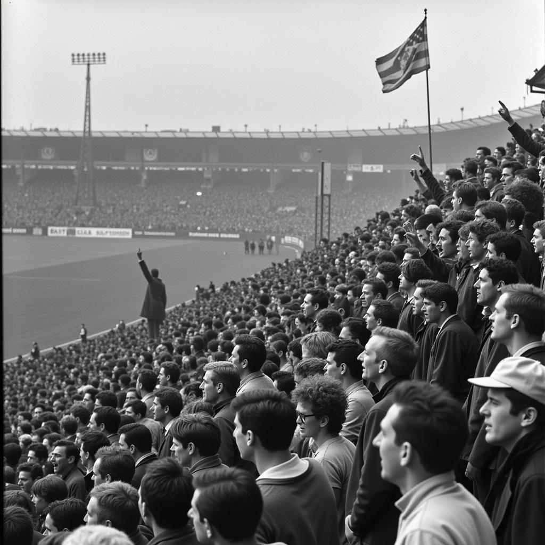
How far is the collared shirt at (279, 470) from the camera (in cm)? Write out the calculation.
Edges: (258, 483), (299, 457)
Real span ≈ 21.7 cm
Span in pixels = sqrt((299 - 258)^2 + (483 - 457)^2) = 49 px
Focal length ≈ 780 px
Depth = focal length * real span / span in pixels = 780 * 21.7 / 49 = 345.4 cm
